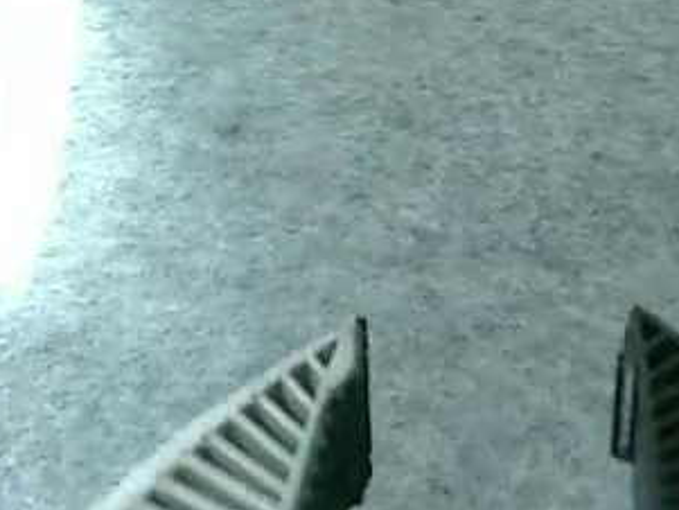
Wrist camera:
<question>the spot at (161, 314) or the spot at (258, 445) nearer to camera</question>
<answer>The spot at (258, 445) is closest.</answer>
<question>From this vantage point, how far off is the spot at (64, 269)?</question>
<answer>Roughly 28.6 cm.</answer>
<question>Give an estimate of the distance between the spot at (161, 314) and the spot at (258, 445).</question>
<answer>About 17.2 cm.</answer>
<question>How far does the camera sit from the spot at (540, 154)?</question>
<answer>Maybe 31.0 cm.</answer>
